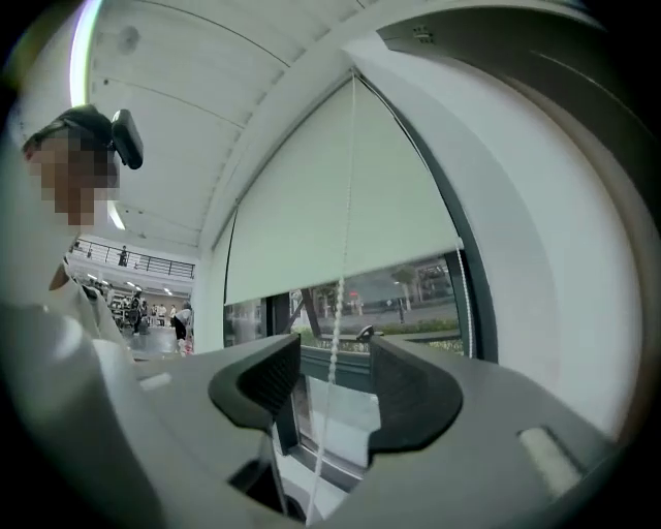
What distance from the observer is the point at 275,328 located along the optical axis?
744 mm

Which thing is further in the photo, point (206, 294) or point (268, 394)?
point (206, 294)

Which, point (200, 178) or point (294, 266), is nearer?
point (294, 266)

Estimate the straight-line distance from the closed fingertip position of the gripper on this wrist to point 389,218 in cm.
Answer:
33.2

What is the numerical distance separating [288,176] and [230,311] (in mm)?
1241

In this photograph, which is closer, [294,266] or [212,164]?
[294,266]

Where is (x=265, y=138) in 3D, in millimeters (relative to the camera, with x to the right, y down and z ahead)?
(-575, -1027, 1038)

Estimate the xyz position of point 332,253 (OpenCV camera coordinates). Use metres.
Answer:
(-0.008, -0.025, 0.466)

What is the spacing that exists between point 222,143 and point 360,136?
1637 millimetres

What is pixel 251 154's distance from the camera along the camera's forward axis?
116.3cm

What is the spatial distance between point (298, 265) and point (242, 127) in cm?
160.6

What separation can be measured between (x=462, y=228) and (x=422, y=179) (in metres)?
0.148

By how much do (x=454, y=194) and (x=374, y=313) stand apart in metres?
0.398

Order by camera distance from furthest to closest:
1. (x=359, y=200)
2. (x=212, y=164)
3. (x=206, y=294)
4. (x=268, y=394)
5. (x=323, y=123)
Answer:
(x=206, y=294), (x=212, y=164), (x=323, y=123), (x=359, y=200), (x=268, y=394)

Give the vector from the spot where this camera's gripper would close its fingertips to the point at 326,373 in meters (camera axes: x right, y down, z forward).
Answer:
(-0.022, 0.359, 0.395)

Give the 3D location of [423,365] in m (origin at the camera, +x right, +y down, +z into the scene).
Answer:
(0.041, 0.048, 0.058)

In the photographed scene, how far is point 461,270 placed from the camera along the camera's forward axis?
294 mm

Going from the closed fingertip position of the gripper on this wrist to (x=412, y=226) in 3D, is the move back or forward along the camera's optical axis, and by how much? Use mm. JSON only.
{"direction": "forward", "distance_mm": 214}

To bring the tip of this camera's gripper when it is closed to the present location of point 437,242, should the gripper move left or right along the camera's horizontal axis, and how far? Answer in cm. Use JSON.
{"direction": "right", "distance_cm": 21.5}

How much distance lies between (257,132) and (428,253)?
1528mm

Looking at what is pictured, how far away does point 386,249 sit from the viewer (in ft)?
1.157

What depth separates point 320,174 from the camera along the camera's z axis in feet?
1.957

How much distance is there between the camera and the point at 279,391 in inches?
3.06

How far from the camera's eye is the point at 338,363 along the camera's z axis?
476 millimetres

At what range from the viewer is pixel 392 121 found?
0.400m

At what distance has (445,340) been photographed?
1.045 feet

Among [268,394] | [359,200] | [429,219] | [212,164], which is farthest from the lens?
[212,164]
